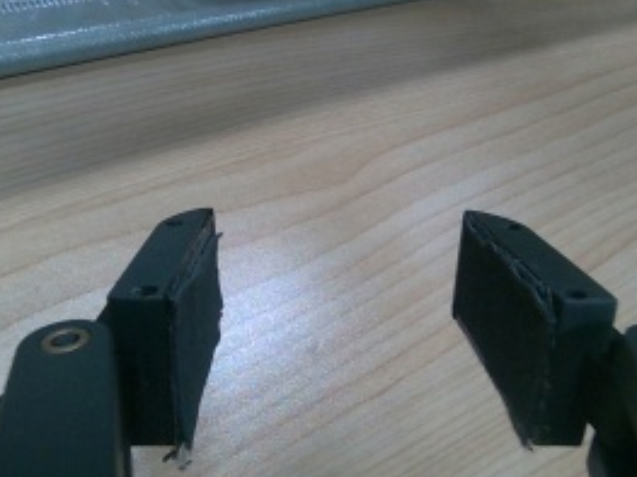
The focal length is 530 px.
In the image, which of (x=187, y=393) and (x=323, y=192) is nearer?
(x=187, y=393)

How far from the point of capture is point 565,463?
0.508ft

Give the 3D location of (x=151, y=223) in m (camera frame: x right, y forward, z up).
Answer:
(-0.050, 0.156, 0.004)

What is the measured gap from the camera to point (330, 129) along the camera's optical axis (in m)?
0.196

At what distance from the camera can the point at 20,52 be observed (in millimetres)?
168

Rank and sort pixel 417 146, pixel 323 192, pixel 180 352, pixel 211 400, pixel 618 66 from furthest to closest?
pixel 618 66 → pixel 417 146 → pixel 323 192 → pixel 211 400 → pixel 180 352

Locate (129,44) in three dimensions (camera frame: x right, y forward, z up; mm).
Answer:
(-66, 185, 68)

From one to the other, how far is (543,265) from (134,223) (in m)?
0.115

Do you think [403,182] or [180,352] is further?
[403,182]

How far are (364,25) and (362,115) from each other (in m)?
0.053

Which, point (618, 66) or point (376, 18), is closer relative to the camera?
point (376, 18)

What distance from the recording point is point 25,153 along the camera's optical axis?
15.6 cm

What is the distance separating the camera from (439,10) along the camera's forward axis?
25.3cm

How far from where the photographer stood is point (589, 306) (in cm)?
7.5

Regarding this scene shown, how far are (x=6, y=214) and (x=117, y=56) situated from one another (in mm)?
71

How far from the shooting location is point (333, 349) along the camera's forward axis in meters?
0.153

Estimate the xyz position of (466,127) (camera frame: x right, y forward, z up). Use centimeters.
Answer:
(6.0, 21.7, 4.5)

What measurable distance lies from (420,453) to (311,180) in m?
0.093

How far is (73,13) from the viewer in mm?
184

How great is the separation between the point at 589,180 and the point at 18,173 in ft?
0.700

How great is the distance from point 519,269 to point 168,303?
56 millimetres

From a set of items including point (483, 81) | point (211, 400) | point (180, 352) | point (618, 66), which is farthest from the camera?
point (618, 66)

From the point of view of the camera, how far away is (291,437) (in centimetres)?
13.7
